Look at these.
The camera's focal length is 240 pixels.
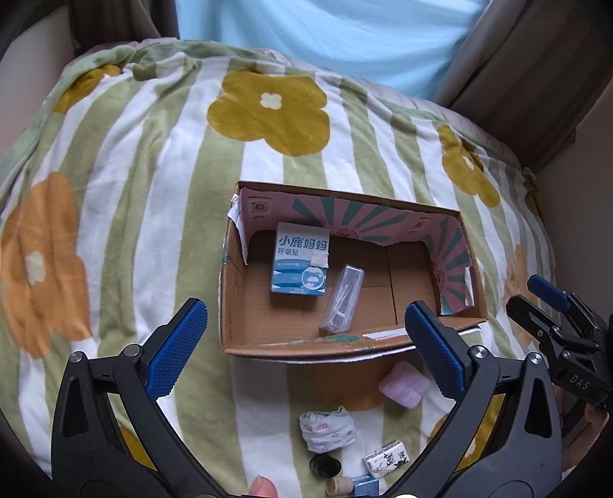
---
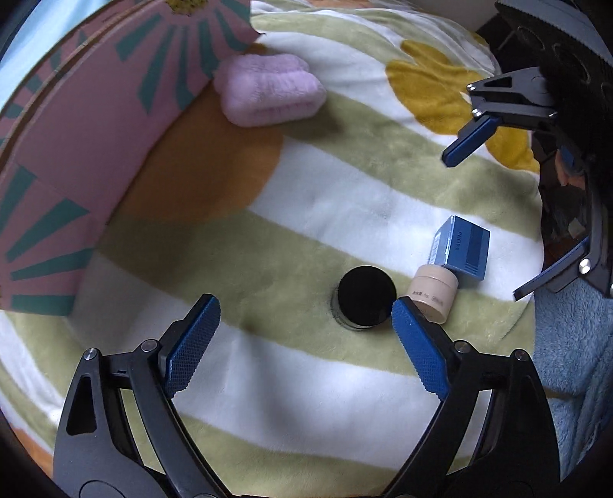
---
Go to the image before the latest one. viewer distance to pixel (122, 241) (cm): 27.9
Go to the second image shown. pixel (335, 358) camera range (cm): 13.7
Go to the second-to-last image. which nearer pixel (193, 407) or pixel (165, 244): pixel (193, 407)
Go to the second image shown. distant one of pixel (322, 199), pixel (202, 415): pixel (322, 199)
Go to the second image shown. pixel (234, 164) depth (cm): 16.4
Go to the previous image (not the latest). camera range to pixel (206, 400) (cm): 23.5
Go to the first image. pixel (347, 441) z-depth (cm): 23.9
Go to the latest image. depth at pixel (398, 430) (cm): 12.1
